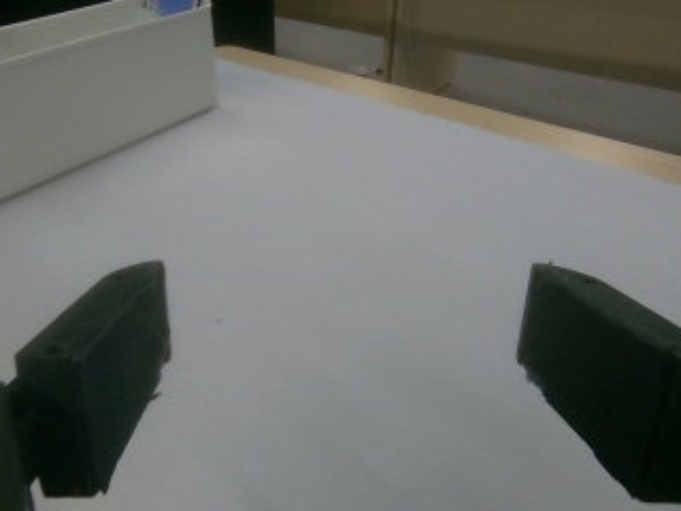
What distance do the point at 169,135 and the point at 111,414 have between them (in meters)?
0.384

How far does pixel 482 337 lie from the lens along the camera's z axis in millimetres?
242

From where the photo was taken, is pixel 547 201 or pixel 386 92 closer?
pixel 547 201

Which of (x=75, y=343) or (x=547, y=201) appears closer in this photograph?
(x=75, y=343)

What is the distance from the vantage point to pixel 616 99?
2051 millimetres

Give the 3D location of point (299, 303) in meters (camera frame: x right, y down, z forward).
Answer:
(-0.024, 0.027, 0.258)

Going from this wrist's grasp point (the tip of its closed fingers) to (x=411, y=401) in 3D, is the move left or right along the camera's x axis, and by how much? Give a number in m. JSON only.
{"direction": "right", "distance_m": 0.033}

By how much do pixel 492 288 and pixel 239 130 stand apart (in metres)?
0.264

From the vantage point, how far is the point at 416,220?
0.317 m

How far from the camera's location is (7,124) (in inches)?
11.92

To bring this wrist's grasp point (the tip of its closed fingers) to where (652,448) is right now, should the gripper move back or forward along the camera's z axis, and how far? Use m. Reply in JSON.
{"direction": "back", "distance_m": 0.042}

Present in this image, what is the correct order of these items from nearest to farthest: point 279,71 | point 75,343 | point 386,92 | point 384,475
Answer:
point 75,343
point 384,475
point 386,92
point 279,71

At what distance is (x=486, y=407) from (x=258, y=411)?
0.102 m

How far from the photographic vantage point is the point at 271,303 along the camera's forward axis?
25.7 centimetres

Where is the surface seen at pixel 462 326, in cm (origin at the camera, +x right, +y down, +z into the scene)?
(6.3, 3.7, 24.8)

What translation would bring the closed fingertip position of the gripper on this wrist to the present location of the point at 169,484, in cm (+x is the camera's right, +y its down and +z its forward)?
(-6.8, 8.6, 6.8)

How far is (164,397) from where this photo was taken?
0.210 m

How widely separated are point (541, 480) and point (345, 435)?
79 mm

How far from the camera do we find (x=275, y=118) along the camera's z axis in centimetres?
43.5

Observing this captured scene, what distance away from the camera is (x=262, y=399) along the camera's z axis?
8.33 inches

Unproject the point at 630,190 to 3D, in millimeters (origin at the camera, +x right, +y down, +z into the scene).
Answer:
(205, -46, 344)

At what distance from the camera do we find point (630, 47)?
4.522 feet

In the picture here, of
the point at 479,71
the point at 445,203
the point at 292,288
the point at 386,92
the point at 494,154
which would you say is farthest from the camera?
the point at 479,71

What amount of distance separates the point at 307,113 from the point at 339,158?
0.092m

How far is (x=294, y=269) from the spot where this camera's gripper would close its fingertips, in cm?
16.8

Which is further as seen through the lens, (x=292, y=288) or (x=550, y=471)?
(x=292, y=288)

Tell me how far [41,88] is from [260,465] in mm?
300
